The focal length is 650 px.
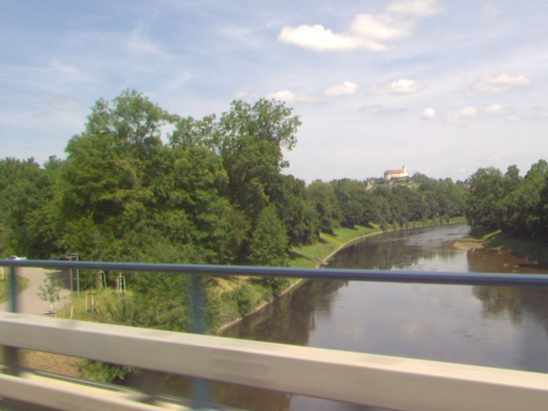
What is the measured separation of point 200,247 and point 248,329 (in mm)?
10622

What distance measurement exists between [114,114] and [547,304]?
7742 cm

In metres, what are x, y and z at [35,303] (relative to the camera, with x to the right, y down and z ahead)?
(-20.69, 8.45, 62.23)

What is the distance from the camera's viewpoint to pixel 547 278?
2.86 meters

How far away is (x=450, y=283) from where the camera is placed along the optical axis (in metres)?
3.21

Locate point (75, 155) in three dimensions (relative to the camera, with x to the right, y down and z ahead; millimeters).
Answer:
(-20034, -4803, 72328)

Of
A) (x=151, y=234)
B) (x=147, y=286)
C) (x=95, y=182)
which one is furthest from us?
(x=151, y=234)

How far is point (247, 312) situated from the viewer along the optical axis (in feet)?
245

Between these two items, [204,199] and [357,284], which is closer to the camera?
[357,284]

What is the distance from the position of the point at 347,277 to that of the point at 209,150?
74.5 meters

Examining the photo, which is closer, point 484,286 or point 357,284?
point 484,286

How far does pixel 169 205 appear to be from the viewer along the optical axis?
76.5m

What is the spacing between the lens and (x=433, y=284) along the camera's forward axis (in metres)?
3.30

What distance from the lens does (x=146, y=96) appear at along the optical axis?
77434 millimetres

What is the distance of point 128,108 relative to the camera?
7407 centimetres

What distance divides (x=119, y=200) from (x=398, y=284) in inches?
2721

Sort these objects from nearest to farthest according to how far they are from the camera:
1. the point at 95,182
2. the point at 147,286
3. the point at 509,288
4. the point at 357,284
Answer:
the point at 509,288, the point at 357,284, the point at 147,286, the point at 95,182

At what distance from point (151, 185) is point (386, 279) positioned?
238 ft

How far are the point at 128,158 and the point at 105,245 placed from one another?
33.3 feet

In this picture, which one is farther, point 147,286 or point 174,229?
point 174,229

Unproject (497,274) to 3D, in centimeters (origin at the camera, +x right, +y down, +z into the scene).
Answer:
(108, 32, 302)

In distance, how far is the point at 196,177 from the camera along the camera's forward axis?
75.5 m

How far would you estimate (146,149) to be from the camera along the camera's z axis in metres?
81.0
